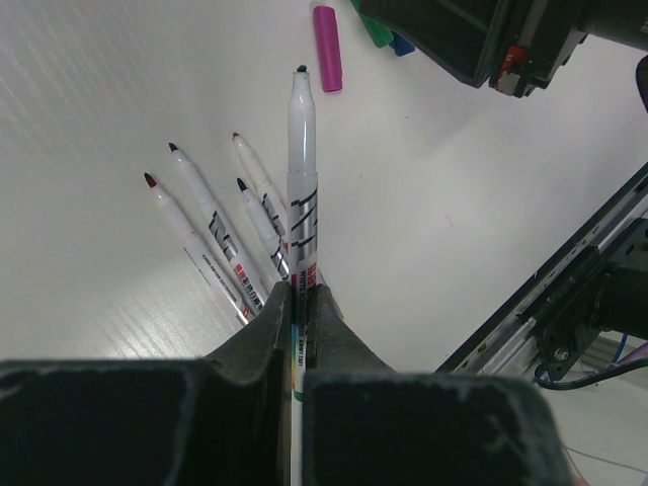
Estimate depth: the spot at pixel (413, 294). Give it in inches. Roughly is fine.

approximately 11in

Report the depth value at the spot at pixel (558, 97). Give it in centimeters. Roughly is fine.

approximately 33cm

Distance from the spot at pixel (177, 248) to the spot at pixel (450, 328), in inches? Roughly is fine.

approximately 8in

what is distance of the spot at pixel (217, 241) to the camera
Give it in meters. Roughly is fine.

approximately 0.20m

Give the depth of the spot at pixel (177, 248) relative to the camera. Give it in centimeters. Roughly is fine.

approximately 19cm

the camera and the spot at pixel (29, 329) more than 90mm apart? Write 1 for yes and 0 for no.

1

